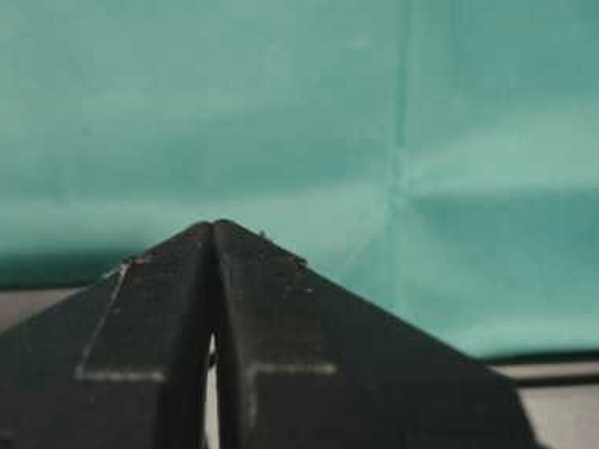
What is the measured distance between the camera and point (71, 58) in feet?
1.25

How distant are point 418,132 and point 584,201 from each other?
8.2cm

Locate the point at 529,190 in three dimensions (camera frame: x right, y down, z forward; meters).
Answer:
(0.096, -0.014, 0.439)

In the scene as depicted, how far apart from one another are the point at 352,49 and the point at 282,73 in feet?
0.10

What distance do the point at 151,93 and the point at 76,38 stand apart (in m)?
0.04

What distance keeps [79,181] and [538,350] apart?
0.724 feet

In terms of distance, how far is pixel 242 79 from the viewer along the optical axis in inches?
15.59

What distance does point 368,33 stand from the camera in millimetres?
399

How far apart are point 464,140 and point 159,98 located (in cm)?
12.6

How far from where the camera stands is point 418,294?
1.466 ft

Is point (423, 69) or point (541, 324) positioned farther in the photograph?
point (541, 324)

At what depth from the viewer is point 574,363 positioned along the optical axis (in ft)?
1.56

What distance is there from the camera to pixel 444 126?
0.42 meters

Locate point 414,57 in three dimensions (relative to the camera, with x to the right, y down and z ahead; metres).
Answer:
(0.045, -0.066, 0.407)

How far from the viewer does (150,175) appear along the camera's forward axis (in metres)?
0.40

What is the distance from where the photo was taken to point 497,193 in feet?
1.43

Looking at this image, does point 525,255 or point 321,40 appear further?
point 525,255

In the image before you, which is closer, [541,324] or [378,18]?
[378,18]

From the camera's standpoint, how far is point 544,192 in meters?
0.44

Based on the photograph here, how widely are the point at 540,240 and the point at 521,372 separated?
0.07 metres

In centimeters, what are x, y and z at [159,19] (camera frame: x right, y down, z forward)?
(-5.3, -7.7, 38.1)
